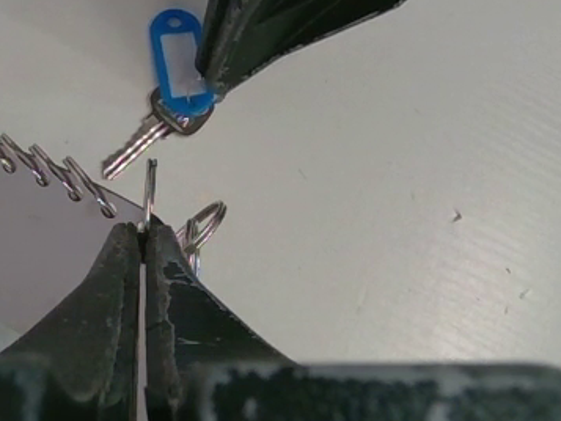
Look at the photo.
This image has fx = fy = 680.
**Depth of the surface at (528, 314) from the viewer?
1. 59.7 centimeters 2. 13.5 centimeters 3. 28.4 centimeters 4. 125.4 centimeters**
3

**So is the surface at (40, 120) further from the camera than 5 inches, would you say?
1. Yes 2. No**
1

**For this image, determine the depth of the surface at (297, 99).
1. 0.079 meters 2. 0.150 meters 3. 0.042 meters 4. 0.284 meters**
4

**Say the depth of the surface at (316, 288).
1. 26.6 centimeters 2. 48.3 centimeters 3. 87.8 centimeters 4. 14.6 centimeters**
1

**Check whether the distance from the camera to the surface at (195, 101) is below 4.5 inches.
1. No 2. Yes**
1

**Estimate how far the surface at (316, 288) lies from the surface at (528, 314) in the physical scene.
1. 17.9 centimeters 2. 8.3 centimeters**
2

